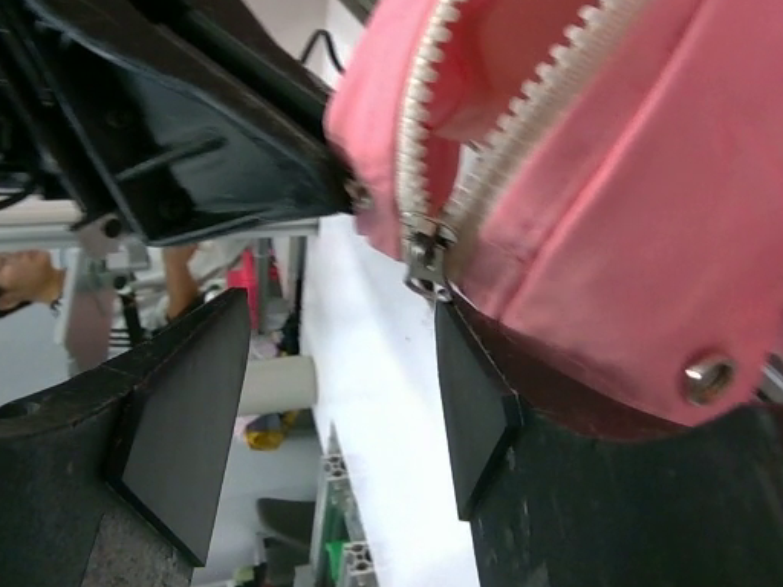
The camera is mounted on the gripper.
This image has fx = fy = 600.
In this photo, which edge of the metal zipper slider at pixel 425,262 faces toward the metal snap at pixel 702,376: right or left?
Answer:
right
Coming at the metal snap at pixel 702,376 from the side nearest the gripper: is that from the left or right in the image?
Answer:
left
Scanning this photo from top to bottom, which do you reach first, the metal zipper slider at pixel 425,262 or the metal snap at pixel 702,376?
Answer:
the metal zipper slider
